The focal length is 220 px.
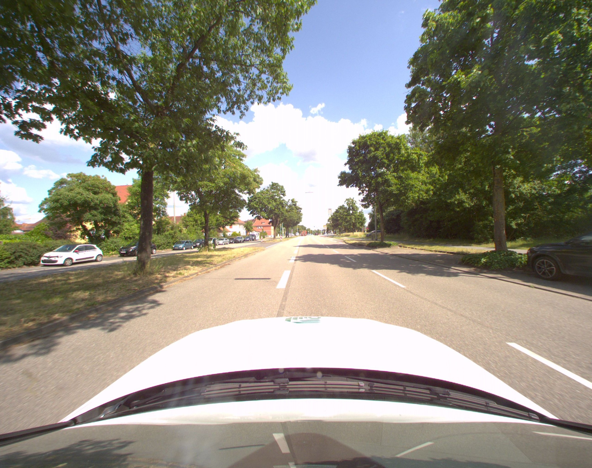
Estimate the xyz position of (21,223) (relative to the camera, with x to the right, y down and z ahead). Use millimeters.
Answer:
(-20030, -622, 15903)

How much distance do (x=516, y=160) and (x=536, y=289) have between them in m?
5.71

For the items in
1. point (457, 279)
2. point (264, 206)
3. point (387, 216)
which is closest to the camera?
point (457, 279)

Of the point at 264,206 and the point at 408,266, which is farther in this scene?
the point at 264,206

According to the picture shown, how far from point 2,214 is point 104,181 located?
10427mm

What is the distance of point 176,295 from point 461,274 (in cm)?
960

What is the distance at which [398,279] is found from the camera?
749 cm

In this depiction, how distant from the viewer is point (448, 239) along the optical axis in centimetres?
2472

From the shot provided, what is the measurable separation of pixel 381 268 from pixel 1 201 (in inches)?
971

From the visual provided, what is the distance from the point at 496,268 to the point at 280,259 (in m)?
10.3

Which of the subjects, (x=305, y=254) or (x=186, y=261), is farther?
(x=305, y=254)

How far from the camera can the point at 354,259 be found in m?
13.7

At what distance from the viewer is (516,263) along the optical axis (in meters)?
8.23

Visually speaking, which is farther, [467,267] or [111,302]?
[467,267]

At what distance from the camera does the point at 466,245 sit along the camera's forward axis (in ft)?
59.8

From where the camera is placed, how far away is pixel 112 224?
23901mm

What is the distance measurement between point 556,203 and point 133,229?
40272 millimetres

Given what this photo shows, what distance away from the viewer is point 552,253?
6436mm

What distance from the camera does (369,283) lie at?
702 centimetres

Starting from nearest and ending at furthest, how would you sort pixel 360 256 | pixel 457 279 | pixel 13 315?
pixel 13 315, pixel 457 279, pixel 360 256

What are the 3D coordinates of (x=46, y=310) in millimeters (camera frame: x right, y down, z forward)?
(-5078, 1544, 4432)

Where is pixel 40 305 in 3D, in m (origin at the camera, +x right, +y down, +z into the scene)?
(-5.63, 1.56, 4.80)

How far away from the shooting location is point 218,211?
58.9 feet
